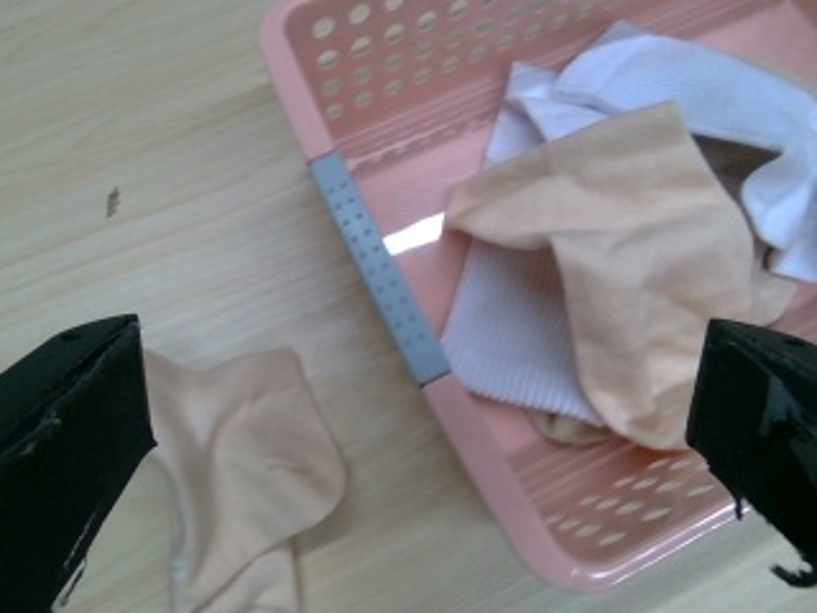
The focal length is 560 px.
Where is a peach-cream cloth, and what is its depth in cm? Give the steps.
Pixel: (248, 455)
Endpoints: (175, 486), (343, 470)
Size in the image = √((343 - 175)² + (486 - 470)²) = 169 px
Real size ≈ 6.5 cm
Distance = focal length · real size / size in the image = 560 · 6.5 / 169 = 21.5 cm
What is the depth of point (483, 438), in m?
0.150
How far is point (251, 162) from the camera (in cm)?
27.3
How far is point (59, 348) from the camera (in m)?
0.078
